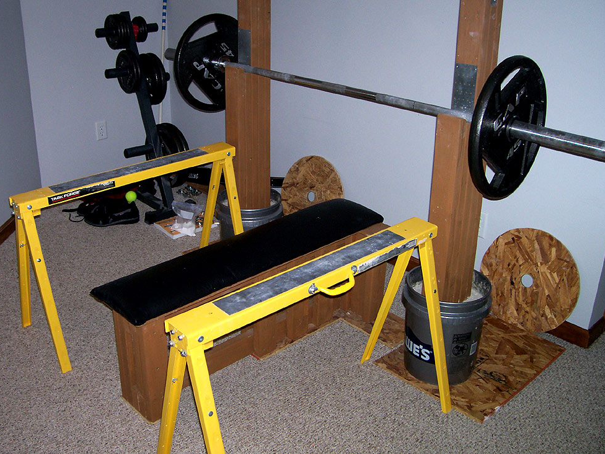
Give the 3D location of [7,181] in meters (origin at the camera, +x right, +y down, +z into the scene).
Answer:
(-1.71, -0.26, 3.56)

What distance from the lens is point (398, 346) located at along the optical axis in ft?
8.92

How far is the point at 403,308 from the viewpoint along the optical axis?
3.03m

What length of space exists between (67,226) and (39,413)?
5.52 feet

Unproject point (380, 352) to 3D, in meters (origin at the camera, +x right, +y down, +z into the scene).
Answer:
(0.34, 0.55, 2.69)

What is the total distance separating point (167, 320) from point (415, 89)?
191 cm

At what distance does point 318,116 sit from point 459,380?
175cm

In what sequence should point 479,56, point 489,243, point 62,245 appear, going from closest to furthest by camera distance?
1. point 479,56
2. point 489,243
3. point 62,245

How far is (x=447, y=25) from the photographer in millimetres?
2794

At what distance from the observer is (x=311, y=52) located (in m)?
3.46

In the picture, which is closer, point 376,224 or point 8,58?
point 376,224

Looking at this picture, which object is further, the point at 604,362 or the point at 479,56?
the point at 604,362

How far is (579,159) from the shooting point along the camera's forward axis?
8.35 feet

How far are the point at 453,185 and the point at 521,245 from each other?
858mm

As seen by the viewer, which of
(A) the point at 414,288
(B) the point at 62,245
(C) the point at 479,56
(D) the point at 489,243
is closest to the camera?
(C) the point at 479,56

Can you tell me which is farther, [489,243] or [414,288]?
[489,243]

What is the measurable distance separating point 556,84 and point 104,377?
7.25 feet

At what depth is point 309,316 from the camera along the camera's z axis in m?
2.82

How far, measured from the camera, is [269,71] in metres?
2.82

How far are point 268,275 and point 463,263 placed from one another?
771mm

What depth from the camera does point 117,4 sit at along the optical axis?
4096 mm

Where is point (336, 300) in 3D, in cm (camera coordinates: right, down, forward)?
(16, 35, 294)

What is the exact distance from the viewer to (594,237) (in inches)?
102
